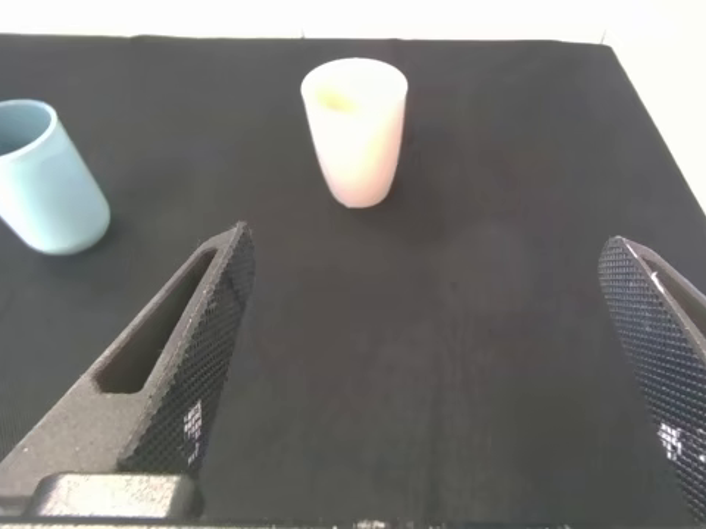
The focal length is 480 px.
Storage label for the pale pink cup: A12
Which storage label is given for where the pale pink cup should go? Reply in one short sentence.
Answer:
The pale pink cup should go to A12.
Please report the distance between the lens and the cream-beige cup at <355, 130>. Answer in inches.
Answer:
13.7 in.
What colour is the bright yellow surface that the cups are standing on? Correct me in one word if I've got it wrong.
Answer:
Black
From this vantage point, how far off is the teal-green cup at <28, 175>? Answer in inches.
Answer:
13.6 in.
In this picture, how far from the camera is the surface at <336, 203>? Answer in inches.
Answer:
16.8 in.
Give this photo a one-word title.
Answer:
Cups
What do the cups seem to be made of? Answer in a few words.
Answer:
Smooth plastic, it seems
